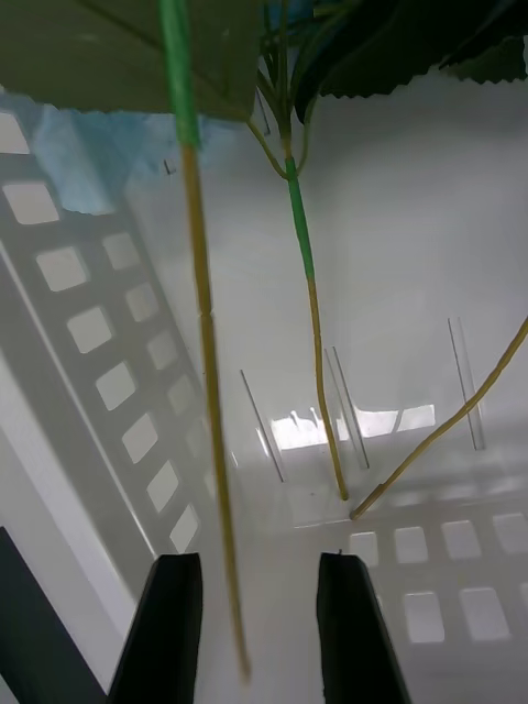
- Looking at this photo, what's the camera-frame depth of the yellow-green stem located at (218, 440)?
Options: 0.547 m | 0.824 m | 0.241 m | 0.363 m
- 0.241 m
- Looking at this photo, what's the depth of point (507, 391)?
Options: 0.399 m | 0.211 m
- 0.211 m
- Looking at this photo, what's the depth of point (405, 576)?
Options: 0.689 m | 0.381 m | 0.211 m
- 0.211 m
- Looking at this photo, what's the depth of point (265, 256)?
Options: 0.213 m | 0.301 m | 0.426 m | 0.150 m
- 0.213 m
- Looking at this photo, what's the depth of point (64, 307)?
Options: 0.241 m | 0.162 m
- 0.162 m
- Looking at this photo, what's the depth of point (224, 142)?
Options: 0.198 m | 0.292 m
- 0.198 m
